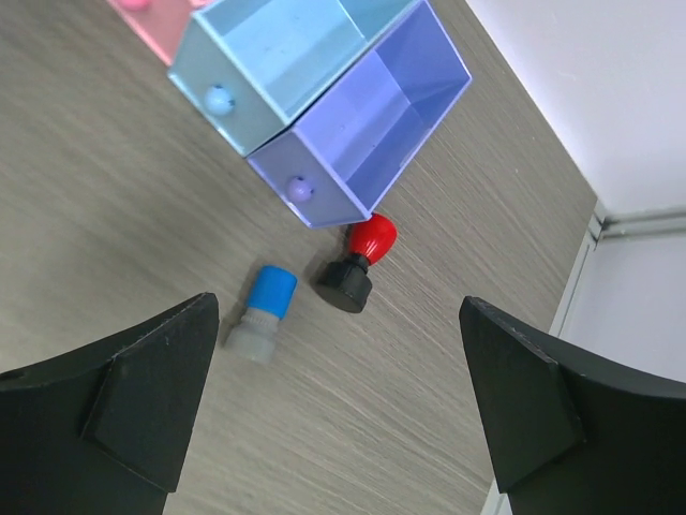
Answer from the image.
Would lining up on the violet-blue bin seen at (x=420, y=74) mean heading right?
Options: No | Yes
Yes
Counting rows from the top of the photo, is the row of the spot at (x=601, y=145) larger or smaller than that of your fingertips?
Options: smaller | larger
smaller
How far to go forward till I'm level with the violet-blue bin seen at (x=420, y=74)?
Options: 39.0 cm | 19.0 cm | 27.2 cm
27.2 cm
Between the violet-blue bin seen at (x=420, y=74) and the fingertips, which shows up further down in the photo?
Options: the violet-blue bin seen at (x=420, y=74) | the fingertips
the fingertips
